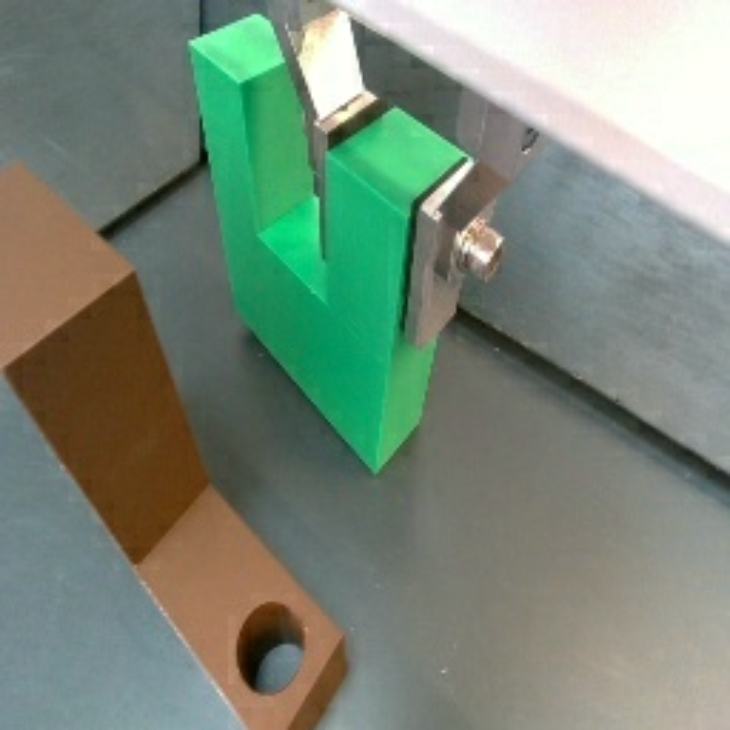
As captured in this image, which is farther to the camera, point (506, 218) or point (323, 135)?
point (506, 218)

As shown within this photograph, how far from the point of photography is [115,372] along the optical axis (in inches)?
4.21

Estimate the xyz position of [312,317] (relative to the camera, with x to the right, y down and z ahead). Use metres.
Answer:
(-0.018, -0.015, 0.179)

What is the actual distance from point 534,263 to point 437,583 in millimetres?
121

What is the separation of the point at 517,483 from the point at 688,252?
103 millimetres

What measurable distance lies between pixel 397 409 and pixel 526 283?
85mm

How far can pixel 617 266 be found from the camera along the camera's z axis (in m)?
0.20

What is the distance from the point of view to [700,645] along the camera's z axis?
0.15 meters

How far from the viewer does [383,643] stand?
0.512ft

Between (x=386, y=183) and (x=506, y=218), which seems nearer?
(x=386, y=183)

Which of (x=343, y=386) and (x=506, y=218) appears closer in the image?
(x=343, y=386)

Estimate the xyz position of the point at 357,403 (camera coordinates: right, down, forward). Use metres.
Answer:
(0.001, 0.011, 0.180)

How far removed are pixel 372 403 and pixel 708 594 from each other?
135mm

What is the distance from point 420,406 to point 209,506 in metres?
0.09

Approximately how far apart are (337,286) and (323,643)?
8.6cm

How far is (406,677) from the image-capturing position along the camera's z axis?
0.494ft

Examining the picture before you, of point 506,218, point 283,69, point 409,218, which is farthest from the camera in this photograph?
point 506,218

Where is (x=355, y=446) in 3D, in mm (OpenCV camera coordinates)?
(-1, 25, 188)

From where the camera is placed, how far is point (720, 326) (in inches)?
7.12

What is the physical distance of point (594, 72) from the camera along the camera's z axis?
0.210ft

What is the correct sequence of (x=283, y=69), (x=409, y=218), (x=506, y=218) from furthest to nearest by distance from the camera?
(x=506, y=218)
(x=283, y=69)
(x=409, y=218)

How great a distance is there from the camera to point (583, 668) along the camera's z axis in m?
0.15

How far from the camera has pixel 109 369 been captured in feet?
0.34
